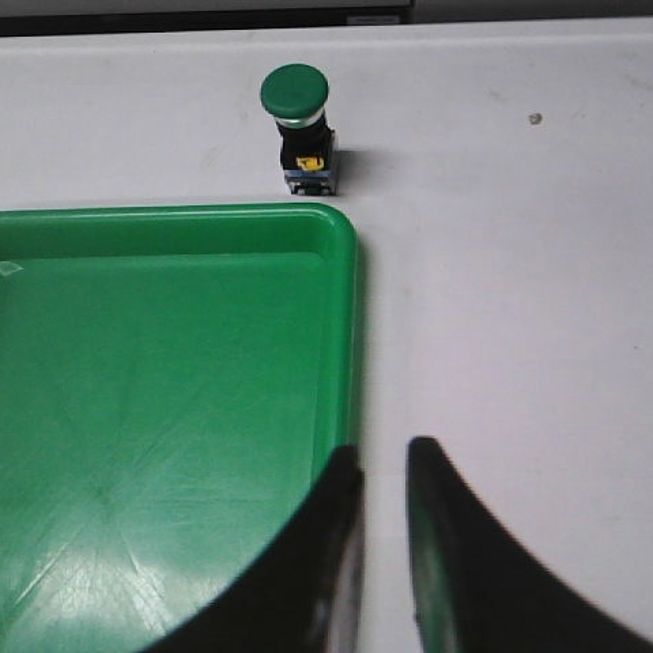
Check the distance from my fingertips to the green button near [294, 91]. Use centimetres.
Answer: 29.9 cm.
